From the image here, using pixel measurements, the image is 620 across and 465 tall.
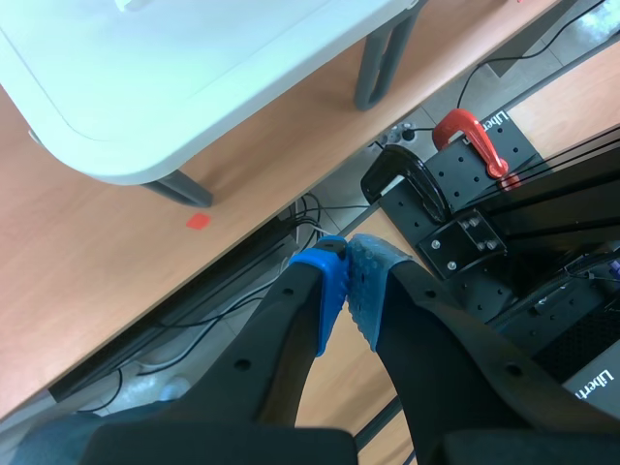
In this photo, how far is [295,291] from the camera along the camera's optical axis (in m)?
0.093

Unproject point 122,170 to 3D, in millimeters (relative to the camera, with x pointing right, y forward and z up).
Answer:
(-123, 245, 45)

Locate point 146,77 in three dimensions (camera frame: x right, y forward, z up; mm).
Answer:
(-108, 246, 106)

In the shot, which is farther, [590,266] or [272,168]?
[272,168]

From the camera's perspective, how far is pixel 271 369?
0.223 ft

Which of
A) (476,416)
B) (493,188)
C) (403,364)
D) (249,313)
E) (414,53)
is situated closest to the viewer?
(476,416)

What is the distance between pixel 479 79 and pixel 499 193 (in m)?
1.027

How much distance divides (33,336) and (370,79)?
0.490m

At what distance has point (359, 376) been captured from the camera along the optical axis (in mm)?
444

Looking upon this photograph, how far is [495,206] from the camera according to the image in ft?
1.187

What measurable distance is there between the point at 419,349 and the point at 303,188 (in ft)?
1.287

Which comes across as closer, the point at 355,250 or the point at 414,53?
the point at 355,250

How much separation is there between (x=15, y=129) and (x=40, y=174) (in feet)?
0.217

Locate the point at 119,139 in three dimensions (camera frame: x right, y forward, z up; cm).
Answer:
(-12.4, 24.3, 6.4)

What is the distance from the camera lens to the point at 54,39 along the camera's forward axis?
241 millimetres

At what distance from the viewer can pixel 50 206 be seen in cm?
46.6

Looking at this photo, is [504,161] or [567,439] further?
[504,161]

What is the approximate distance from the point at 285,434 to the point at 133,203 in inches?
18.84

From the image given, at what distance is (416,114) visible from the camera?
116.9 centimetres

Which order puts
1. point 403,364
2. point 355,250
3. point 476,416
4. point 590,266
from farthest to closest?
point 590,266 > point 355,250 > point 403,364 > point 476,416

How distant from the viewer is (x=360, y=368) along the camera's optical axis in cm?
44.3

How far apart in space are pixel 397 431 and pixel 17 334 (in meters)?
0.467

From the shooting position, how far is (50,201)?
1.530 ft
